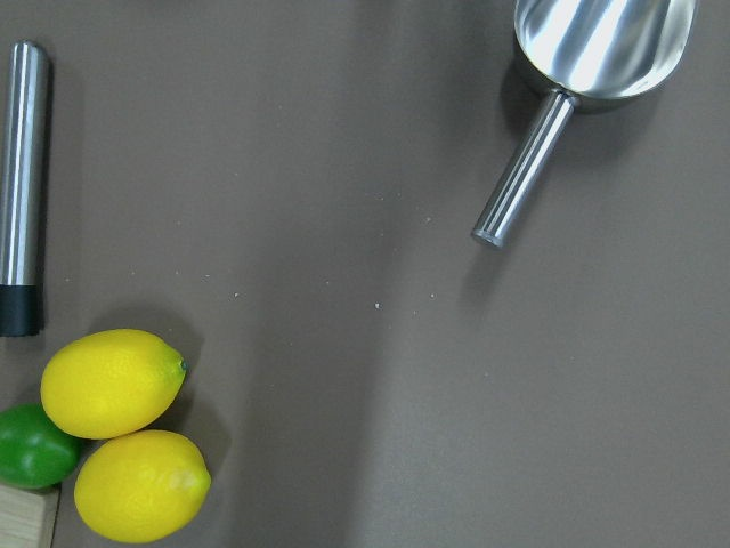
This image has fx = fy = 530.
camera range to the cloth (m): Not in this picture.
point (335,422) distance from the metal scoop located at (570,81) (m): 0.257
